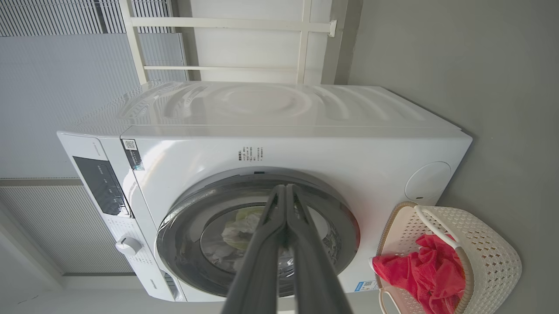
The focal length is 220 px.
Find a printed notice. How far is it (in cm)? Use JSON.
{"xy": [251, 154], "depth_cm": 38.0}
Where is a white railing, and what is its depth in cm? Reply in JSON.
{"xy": [303, 26], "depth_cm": 92.4}
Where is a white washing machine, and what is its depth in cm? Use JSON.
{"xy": [183, 153], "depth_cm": 37.6}
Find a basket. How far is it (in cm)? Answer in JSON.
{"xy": [490, 258], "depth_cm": 32.4}
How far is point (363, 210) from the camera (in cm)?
47.7
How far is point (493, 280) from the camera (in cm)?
31.3
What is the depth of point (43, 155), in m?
1.184
